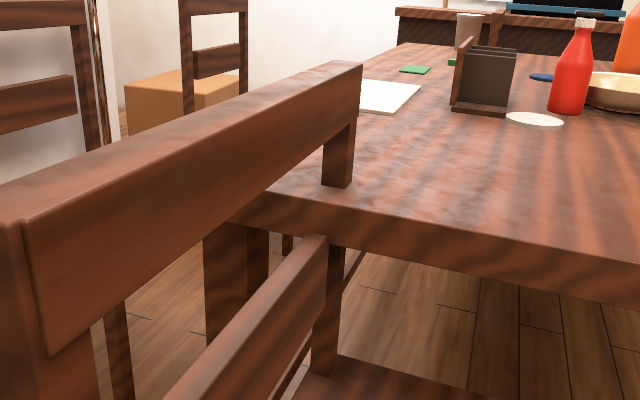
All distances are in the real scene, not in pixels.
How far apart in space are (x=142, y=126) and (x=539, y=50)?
6.670ft

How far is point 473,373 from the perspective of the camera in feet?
4.597

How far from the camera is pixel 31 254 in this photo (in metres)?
0.183

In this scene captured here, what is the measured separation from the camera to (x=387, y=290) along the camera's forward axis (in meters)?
1.755

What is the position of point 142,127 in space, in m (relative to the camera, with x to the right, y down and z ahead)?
(-0.976, -0.399, 2.838)

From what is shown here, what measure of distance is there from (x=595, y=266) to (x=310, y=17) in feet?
9.412

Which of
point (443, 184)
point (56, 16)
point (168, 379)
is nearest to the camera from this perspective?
point (443, 184)

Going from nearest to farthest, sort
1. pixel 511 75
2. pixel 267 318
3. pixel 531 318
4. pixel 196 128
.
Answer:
pixel 196 128, pixel 267 318, pixel 511 75, pixel 531 318

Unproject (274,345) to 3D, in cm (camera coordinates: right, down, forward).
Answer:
(-4.1, 13.2, 46.9)

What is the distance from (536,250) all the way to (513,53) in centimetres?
66.1

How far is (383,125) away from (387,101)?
0.156m

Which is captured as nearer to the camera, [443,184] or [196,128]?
[196,128]

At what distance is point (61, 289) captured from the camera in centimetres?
19.9

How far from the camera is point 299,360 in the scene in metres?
1.116

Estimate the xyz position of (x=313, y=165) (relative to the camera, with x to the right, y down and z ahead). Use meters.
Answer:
(-0.008, -0.044, 0.665)

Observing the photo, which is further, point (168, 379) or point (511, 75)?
point (168, 379)

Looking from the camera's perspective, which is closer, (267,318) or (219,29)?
(267,318)

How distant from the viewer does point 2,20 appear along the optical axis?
1100 millimetres

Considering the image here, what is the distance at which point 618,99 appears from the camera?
1001mm

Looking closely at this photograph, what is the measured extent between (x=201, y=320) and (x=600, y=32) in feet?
6.378

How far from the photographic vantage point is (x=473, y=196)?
23.51 inches

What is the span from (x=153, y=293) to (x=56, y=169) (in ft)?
5.029

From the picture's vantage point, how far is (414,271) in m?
1.880
